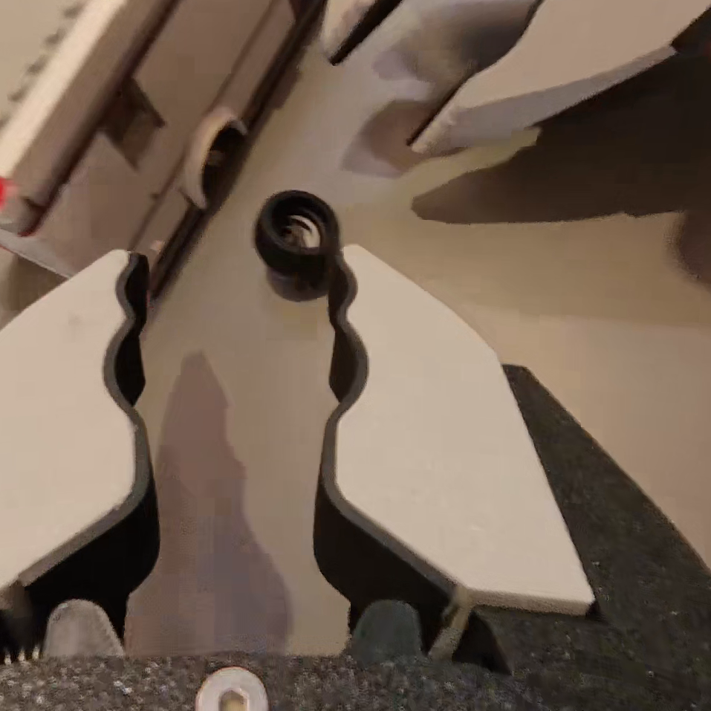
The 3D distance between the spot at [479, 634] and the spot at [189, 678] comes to 1.2 in.
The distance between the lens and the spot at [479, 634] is 2.6 in.
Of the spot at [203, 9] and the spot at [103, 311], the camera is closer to the spot at [103, 311].
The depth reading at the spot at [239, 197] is 7.4 in.
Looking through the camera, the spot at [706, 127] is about 6.8 in away.
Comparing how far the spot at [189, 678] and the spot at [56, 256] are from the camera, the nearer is the spot at [189, 678].
